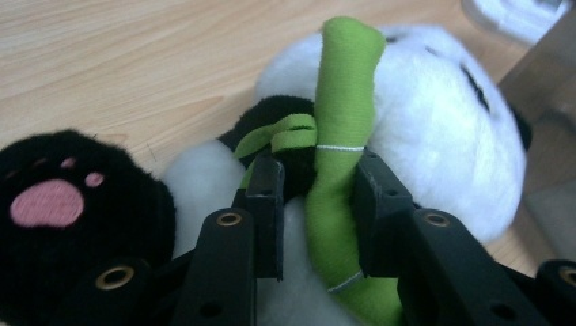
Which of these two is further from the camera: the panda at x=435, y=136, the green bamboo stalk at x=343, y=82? The panda.
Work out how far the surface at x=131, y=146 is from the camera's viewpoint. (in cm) 19.8 cm or so.
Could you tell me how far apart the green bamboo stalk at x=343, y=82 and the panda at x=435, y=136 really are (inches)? It comes to 2.6 in.
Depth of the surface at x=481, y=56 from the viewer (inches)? Close to 11.0 in.
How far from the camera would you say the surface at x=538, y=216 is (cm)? Around 21.3 cm.
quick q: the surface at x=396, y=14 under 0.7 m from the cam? yes
